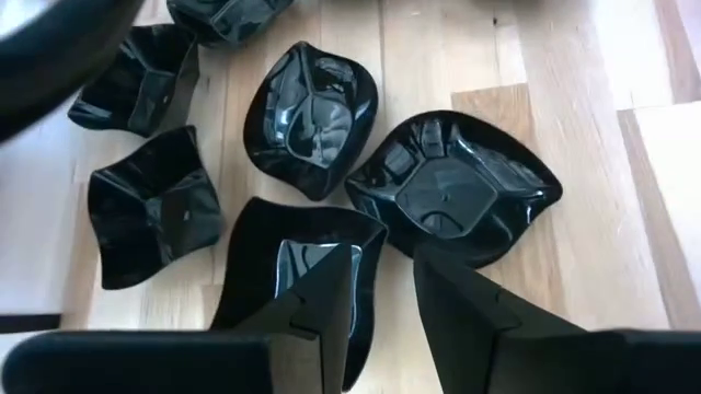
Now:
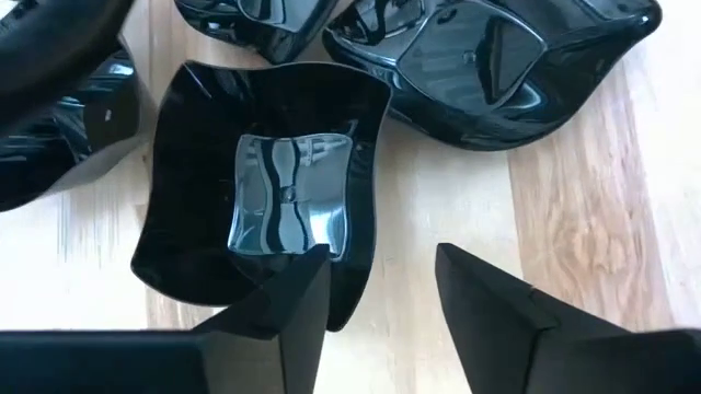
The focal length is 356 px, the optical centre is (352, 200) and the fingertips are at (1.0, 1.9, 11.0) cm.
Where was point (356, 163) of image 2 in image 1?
[363, 273]
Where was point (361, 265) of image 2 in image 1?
[363, 344]
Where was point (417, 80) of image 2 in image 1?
[410, 211]
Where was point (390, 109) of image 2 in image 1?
[388, 238]
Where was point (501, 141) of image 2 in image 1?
[468, 261]
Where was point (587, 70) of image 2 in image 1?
[521, 217]
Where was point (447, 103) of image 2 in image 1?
[430, 229]
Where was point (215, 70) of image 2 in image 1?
[272, 207]
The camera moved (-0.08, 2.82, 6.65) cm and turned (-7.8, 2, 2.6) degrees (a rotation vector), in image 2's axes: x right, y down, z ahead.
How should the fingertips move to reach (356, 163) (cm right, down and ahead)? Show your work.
In image 1: (363, 273)
Lens distortion: small
Corrected for the turn = (363, 273) rotated by (7.8, -2, -2.6) degrees = (353, 223)
Shift in y = 223 - 163 = 60 px
Pixels from centre = 223 - 200 = 23 px
Depth = (focal length × move down - pixels from centre × move ahead) / shift = (356 × 2.82 - 23 × 6.65) / 60 = (1003.92 - 152.95) / 60 = 850.97 / 60 = 14.2 cm
Right of the camera = (x - centre x) × depth / focal length = (356 - 352) × 14.2 / 356 = 0.2 cm
Down from the camera = (y - centre y) × depth / focal length = (163 - 200) × 14.2 / 356 = -1.5 cm
From the fingertips = (right, down, depth) - fingertips = (0.2, -1.5, 14.2) - (1.0, 1.9, 11.0) = (-0.8, -3.4, 3.2) cm
Between the fingers? no
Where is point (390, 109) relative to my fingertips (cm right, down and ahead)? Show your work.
In image 1: (388, 238)
Lens distortion: small
Corrected for the turn = (388, 238) rotated by (7.8, -2, -2.6) degrees = (376, 188)
Shift in y = 188 - 109 = 79 px
Pixels from centre = 188 - 200 = -12 px
Depth = (focal length × move down - pixels from centre × move ahead) / shift = (356 × 2.82 - (-12) × 6.65) / 79 = (1003.92 - (-79.8)) / 79 = 1083.72 / 79 = 13.7 cm
Right of the camera = (x - centre x) × depth / focal length = (390 - 352) × 13.7 / 356 = 1.5 cm
Down from the camera = (y - centre y) × depth / focal length = (109 - 200) × 13.7 / 356 = -3.5 cm
From the fingertips = (right, down, depth) - fingertips = (1.5, -3.5, 13.7) - (1.0, 1.9, 11.0) = (0.5, -5.4, 2.7) cm
Between the fingers? no
